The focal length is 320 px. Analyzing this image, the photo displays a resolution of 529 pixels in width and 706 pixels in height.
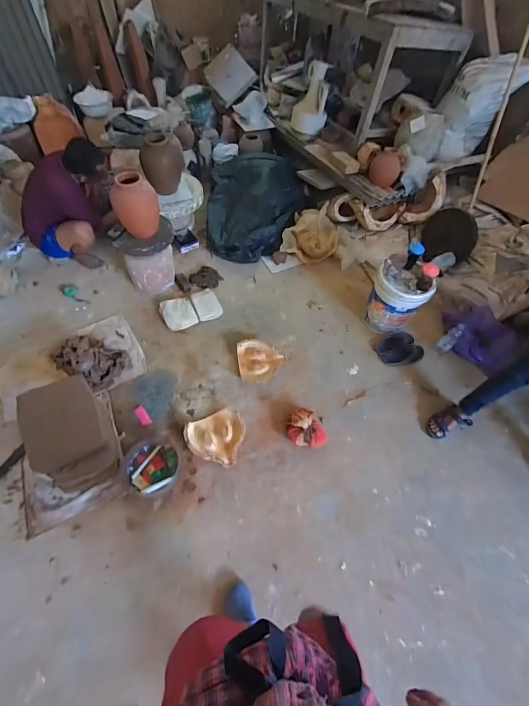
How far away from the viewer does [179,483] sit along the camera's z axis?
1417 mm

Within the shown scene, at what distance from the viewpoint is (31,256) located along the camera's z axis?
1984 millimetres

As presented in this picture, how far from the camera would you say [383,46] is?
5.739 feet

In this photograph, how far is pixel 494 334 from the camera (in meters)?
1.818

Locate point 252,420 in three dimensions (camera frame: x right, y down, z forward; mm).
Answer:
(-60, 331, 1568)

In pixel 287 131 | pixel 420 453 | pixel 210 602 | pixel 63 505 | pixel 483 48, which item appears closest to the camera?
pixel 210 602

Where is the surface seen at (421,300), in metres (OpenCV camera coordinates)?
(0.818, -0.274, 1.669)

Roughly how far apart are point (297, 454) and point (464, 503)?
760 millimetres

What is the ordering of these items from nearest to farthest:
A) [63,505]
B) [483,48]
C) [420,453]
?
[63,505]
[420,453]
[483,48]

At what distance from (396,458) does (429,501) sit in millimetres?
213

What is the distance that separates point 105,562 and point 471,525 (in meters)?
1.516

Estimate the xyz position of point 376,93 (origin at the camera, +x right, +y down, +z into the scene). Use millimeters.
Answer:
(681, -1573, 1938)

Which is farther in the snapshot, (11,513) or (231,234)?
(231,234)

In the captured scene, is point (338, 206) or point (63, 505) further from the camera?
point (338, 206)

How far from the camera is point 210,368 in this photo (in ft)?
5.656

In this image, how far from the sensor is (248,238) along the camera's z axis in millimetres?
2103

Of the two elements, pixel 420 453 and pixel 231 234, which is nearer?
pixel 420 453

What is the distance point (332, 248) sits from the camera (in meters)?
2.142

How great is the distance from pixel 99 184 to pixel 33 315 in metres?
0.834

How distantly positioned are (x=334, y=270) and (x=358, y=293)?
0.227 metres

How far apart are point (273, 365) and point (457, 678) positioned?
1377mm

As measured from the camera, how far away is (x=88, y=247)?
5.825ft

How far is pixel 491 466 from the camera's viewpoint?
1.484m
